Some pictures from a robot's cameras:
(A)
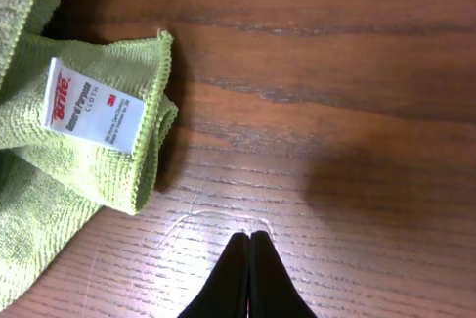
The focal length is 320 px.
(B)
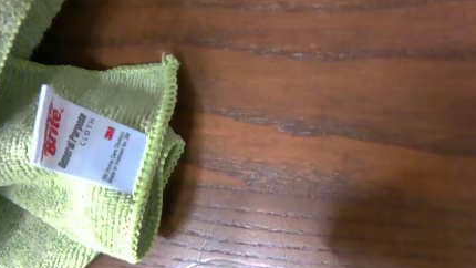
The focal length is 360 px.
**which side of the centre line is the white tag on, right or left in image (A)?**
left

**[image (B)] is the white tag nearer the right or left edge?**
left

